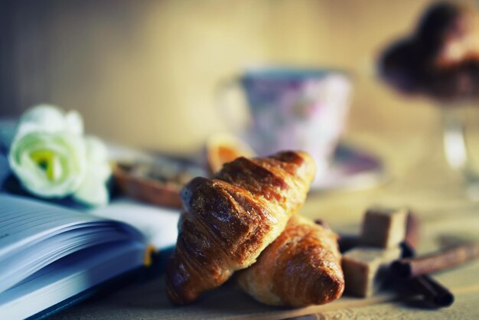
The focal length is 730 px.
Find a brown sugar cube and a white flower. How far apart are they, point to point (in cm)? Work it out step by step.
Brown sugar cube: pixel (366, 269), depth ≈ 38.2 cm
White flower: pixel (59, 156), depth ≈ 43.4 cm
Difference in the image plane ≈ 18.3 cm
Depth difference = 43.4 − 38.2 = 5.2 cm
Straight-line distance = √(difference in the image plane² + depth difference²) = √(18.3² + 5.2²) = 19.0 cm
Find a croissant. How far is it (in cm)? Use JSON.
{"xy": [233, 219], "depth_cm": 35.6}
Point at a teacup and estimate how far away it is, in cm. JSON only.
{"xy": [295, 110], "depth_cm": 59.9}
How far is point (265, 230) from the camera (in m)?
0.36
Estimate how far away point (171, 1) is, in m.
0.78
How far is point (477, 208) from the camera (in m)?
0.54
